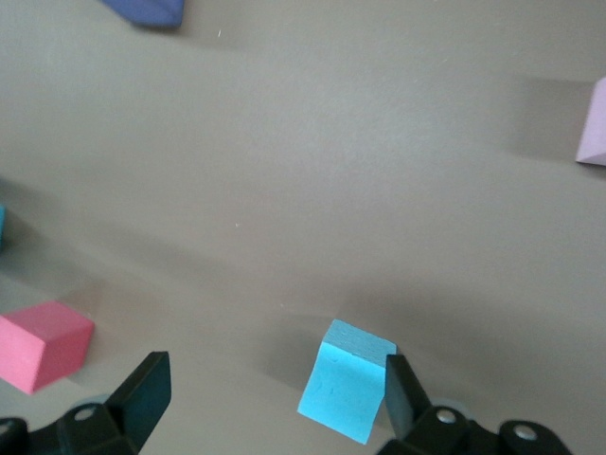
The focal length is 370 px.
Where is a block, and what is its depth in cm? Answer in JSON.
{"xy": [44, 336], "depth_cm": 35.5}
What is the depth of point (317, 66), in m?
0.327
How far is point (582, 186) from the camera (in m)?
0.281
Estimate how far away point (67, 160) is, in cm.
40.0
